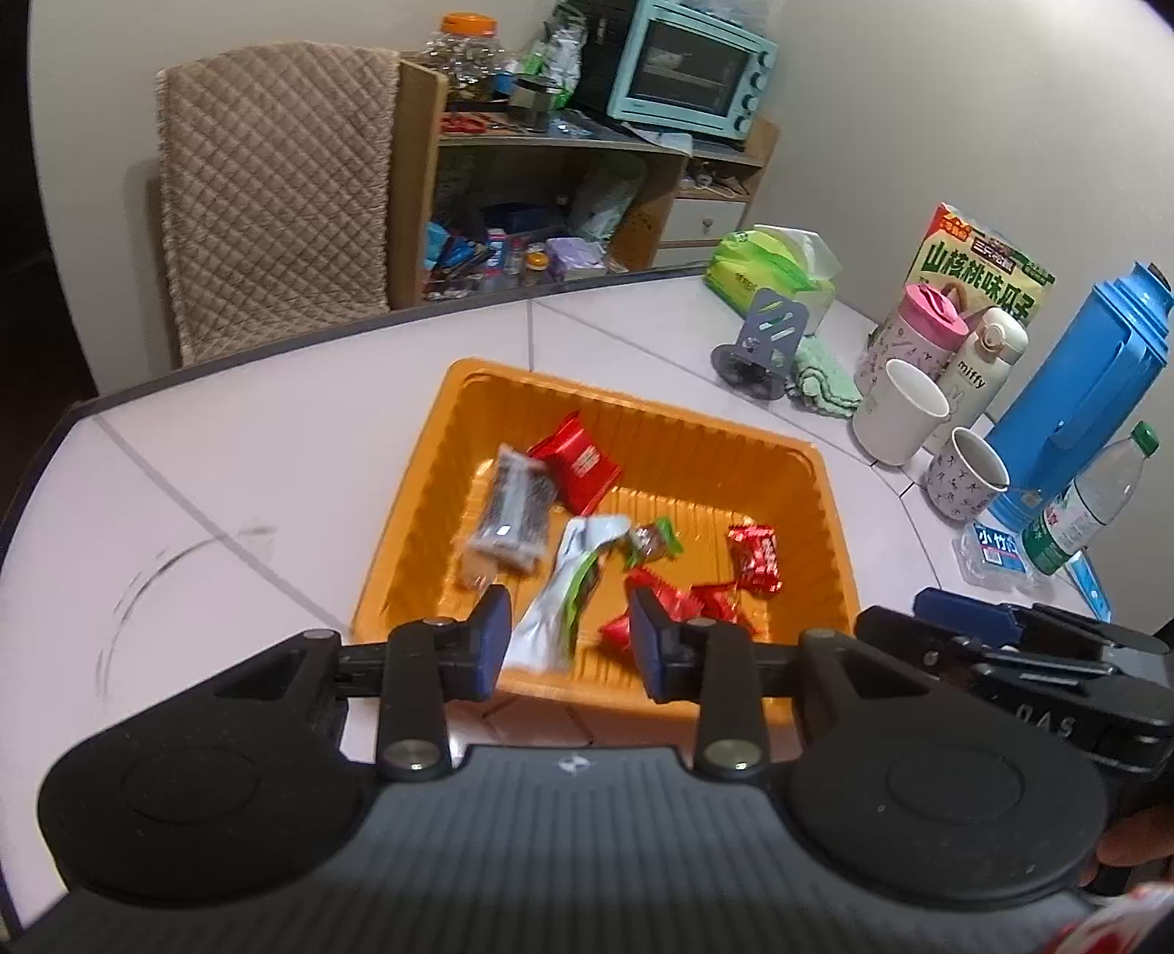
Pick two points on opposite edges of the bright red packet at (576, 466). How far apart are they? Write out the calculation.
Actual size: about 3.6 cm
Edge pixels: (556, 482), (599, 449)
Size in pixels = sqrt((599 - 556)^2 + (482 - 449)^2) = 54 px
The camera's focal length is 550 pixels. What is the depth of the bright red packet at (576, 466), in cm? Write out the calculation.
Distance from the camera = focal length * actual size / size in pixels = 550 * 3.6 / 54 = 36.7 cm
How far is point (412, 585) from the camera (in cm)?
26.7
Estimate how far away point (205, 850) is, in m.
0.04
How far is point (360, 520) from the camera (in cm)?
33.4
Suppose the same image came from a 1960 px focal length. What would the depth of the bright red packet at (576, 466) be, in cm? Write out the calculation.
Distance from the camera = focal length * actual size / size in pixels = 1960 * 3.6 / 54 = 130.7 cm
